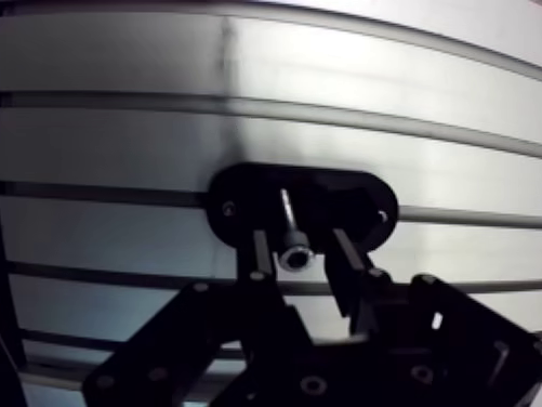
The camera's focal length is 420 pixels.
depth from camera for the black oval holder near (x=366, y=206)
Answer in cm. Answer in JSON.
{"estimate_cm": 21.7}
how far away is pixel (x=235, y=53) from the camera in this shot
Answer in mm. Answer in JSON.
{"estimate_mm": 193}
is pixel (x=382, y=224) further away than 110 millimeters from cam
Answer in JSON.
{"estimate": true}
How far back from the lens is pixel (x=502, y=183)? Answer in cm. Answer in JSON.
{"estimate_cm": 23.9}
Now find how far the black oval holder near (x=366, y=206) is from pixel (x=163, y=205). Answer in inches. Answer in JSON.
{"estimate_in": 4.2}
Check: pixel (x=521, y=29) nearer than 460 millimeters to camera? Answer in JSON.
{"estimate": true}
